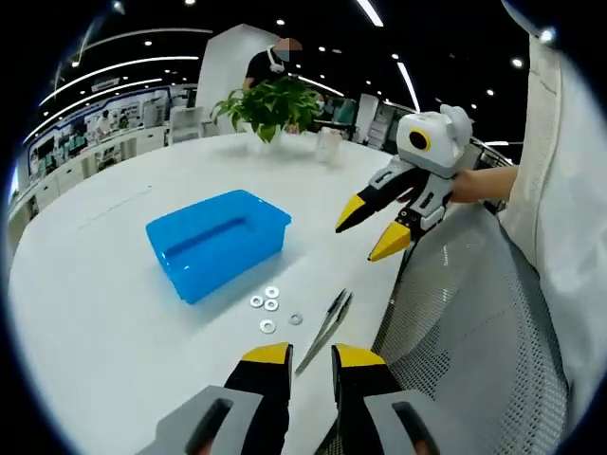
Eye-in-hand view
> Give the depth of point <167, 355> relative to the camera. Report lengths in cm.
about 13.2 cm
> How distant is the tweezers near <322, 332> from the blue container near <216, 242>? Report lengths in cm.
about 19.5 cm
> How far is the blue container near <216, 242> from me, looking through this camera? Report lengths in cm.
about 26.9 cm
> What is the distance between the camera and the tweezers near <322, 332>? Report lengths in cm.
about 19.7 cm
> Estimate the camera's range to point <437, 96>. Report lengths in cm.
about 295.8 cm
